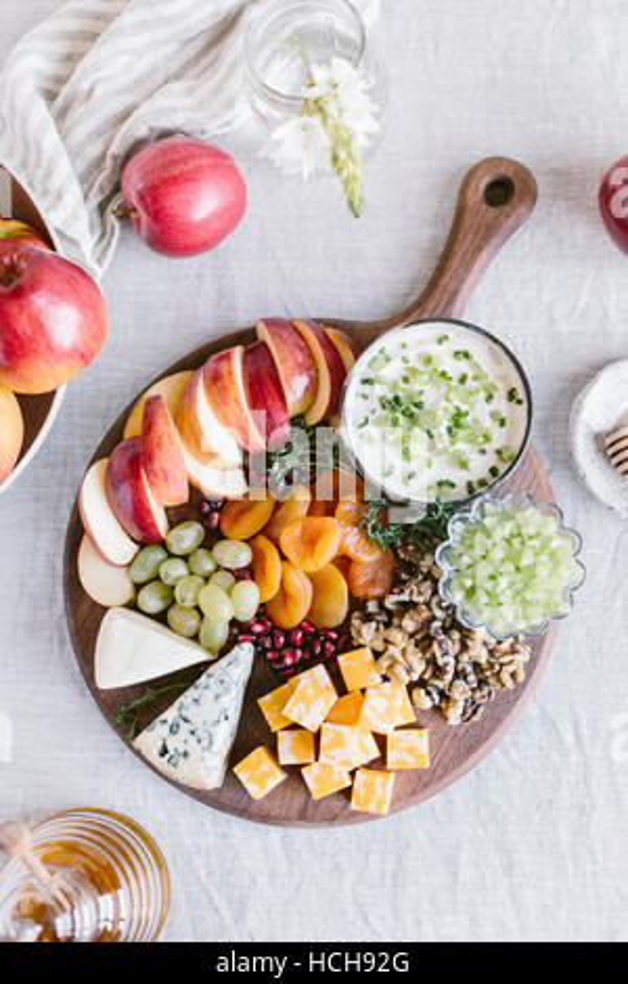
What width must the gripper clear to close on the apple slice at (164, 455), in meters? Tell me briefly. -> Close to 0.023 m.
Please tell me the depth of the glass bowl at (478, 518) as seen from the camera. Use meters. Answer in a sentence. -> Its depth is about 0.864 m.
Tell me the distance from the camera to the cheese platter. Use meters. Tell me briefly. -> Approximately 0.910 m.
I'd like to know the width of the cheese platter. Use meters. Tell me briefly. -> 0.296 m
